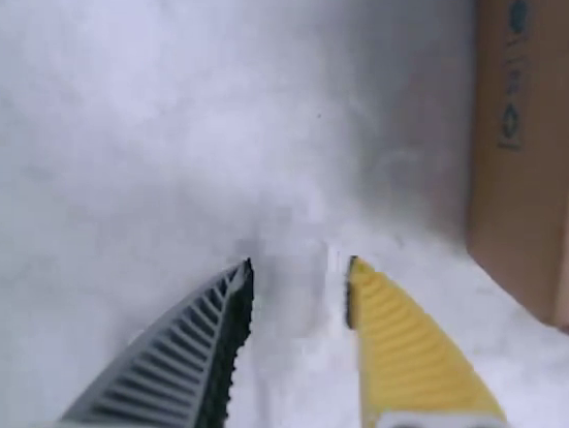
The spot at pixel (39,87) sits 13.3 cm from the camera.
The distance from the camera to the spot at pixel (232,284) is 11.8 cm.
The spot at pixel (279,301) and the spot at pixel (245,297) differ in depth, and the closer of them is the spot at pixel (245,297).
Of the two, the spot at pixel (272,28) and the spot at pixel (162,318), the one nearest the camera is the spot at pixel (162,318).
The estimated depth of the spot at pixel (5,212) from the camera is 13.9 cm.
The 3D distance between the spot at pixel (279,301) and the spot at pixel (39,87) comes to 9.2 cm.
